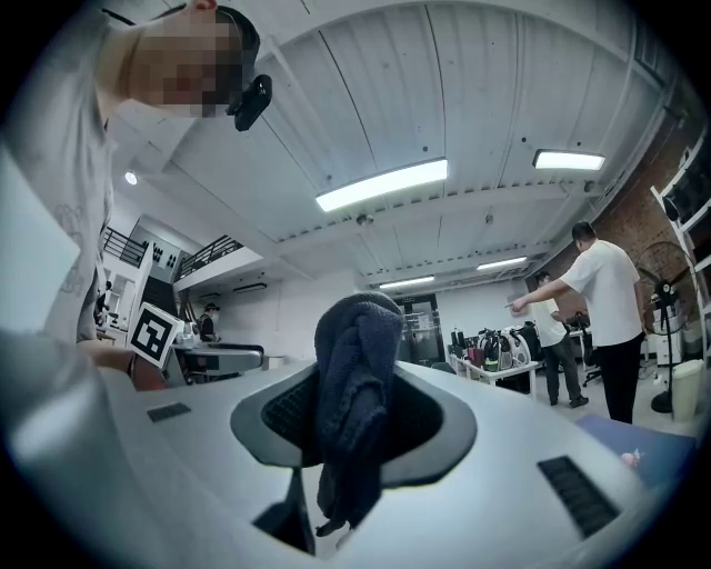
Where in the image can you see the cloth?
[356, 356]

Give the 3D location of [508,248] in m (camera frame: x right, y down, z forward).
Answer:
(3.579, -0.736, 3.107)

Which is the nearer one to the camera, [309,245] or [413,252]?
[309,245]

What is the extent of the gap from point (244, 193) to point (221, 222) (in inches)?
24.52

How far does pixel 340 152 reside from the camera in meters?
1.407

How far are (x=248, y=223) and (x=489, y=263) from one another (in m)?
4.524

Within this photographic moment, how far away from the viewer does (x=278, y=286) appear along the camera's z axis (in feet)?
13.384

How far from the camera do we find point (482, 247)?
10.120 feet

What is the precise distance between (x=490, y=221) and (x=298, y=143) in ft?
9.692

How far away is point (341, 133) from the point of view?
1225 millimetres

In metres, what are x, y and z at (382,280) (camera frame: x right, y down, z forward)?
(0.651, 0.024, 4.067)

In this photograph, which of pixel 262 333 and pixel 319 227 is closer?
pixel 319 227

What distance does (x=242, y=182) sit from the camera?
155.5cm

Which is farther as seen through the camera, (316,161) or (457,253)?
(457,253)

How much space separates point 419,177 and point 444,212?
90.2 cm

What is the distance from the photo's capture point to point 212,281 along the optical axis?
11.548 ft

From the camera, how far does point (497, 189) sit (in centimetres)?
167.0

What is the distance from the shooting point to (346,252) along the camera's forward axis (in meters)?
3.126
